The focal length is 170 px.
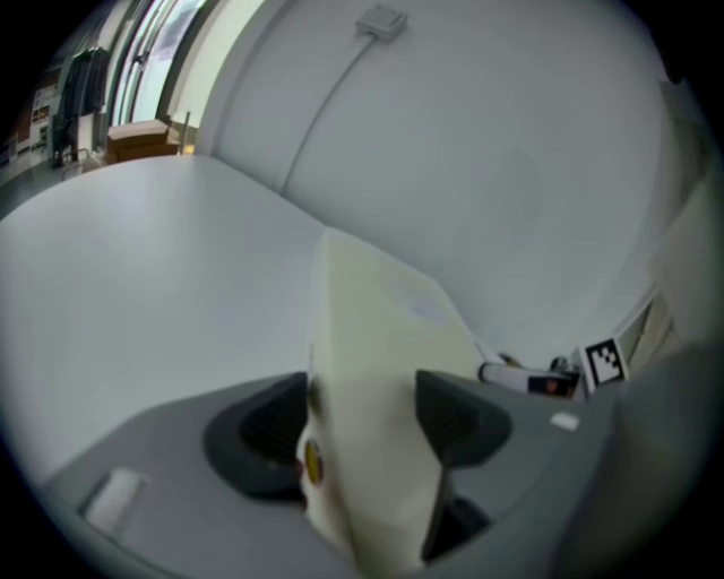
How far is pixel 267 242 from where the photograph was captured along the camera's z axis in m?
0.243

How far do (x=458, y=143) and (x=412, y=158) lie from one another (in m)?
0.115

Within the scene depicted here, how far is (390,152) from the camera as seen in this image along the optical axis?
1.049 feet

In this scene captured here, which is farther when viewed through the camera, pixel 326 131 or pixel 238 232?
pixel 326 131

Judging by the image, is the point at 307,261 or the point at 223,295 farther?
the point at 307,261

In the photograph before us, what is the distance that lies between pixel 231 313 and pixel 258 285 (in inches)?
2.01

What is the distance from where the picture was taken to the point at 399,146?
310mm

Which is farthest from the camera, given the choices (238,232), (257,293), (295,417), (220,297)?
(238,232)

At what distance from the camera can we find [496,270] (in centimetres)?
43.4

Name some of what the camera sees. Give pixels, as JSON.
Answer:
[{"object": "folder", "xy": [372, 338]}]

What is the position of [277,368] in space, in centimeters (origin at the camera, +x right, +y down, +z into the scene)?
(-8.0, 7.5, 14.3)

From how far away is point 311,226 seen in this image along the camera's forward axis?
13.46 inches

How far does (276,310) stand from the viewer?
0.183 metres

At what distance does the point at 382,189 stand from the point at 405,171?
0.221 feet

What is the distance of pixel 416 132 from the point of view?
0.286 m

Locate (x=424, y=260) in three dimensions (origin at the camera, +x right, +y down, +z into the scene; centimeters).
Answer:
(17.3, -7.7, 45.5)

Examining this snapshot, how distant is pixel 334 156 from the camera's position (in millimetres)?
340

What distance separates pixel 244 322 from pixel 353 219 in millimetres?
357
